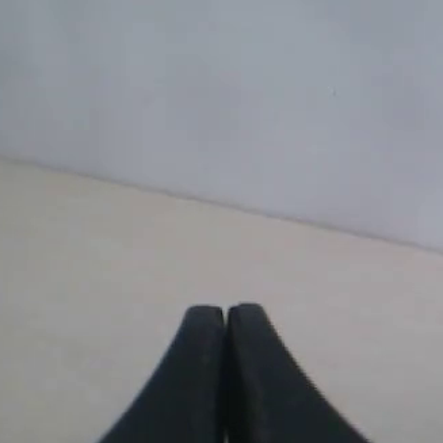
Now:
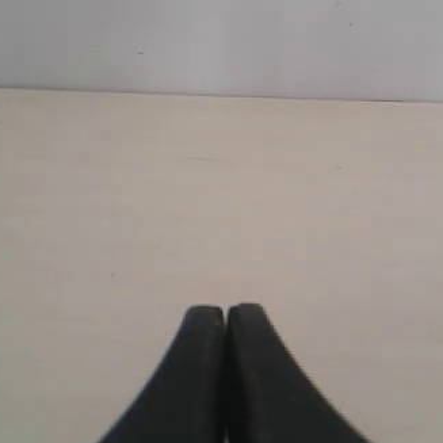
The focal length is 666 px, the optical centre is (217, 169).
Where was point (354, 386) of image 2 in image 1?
out of view
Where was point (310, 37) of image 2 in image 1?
out of view
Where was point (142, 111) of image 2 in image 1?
[416, 268]
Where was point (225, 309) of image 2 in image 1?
on the gripper
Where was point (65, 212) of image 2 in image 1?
[340, 384]
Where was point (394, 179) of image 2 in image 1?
out of view
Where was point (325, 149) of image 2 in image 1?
out of view
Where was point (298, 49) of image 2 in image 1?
out of view
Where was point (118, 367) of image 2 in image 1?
out of view
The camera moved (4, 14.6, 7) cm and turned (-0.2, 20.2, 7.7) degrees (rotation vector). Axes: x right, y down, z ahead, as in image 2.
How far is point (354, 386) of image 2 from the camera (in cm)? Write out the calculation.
Same point in image 1: out of view, so can't triangulate
Estimated depth ≈ 36.1 cm
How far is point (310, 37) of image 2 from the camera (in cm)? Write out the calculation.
Same point in image 1: out of view, so can't triangulate
Estimated depth ≈ 64.7 cm
